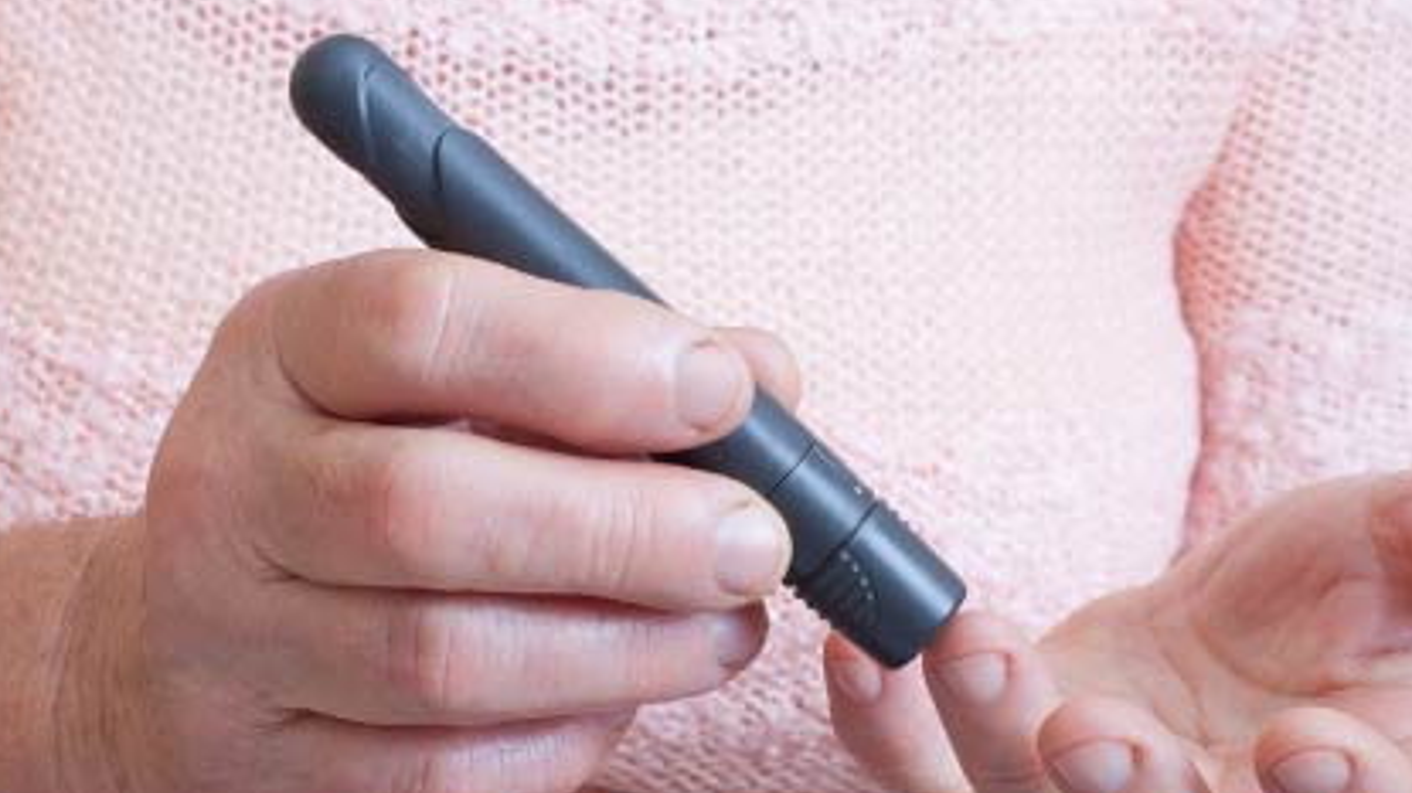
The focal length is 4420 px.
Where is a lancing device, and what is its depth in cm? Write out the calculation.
Position in the image: (556, 246)
Endpoints: (311, 49), (937, 627)
Size in pixels = sqrt((937 - 311)^2 + (627 - 49)^2) = 852 px
Actual size: about 11.8 cm
Depth = focal length * actual size / size in pixels = 4420 * 11.8 / 852 = 61.2 cm
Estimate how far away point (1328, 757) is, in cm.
62.4
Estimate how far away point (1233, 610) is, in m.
0.690
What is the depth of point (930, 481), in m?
0.754
